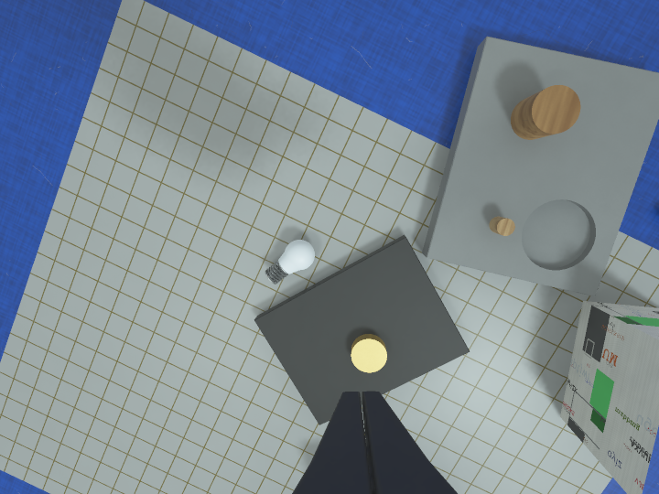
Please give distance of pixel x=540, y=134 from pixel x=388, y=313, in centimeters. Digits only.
13.3
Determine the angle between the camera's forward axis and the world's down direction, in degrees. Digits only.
10
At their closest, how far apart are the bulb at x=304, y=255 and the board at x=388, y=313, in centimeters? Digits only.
1.3
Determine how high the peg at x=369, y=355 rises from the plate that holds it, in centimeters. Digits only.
0.9
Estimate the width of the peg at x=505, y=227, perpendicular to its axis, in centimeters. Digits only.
1.0
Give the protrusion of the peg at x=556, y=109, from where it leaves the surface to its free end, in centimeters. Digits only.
2.7
